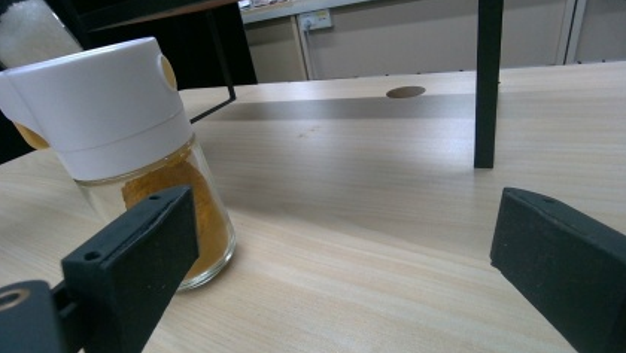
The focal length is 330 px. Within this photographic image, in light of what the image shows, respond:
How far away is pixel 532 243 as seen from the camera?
77 mm

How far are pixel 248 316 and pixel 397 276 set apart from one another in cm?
8.2

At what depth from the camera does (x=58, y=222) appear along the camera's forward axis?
0.988 ft

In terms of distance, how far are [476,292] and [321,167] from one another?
0.176 metres

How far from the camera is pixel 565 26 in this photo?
3.555 feet

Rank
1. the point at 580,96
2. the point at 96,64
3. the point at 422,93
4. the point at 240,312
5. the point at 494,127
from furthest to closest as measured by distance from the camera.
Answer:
the point at 422,93, the point at 580,96, the point at 494,127, the point at 240,312, the point at 96,64

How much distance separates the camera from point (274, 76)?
186.1 centimetres

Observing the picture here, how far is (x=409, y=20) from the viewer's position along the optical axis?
131.5 cm

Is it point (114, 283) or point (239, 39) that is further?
point (239, 39)

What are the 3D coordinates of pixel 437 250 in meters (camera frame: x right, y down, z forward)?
(0.072, 0.043, 0.186)

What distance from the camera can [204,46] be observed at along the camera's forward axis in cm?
125.8

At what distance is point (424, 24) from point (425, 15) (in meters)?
0.033

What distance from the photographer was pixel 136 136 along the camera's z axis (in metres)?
0.144

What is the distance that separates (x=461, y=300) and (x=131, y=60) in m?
0.184

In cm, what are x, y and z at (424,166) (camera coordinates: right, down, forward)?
(9.3, -0.9, 27.1)

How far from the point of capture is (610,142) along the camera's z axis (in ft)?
0.819

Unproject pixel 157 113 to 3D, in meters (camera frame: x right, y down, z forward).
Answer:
(-0.072, -0.029, 0.148)

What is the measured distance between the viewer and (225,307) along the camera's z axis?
17.7 centimetres

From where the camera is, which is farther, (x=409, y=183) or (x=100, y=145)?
(x=409, y=183)

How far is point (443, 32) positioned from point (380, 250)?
4.370ft

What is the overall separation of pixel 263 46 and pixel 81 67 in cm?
181.2

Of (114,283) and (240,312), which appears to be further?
(240,312)

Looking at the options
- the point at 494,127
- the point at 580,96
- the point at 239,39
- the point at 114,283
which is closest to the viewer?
the point at 114,283
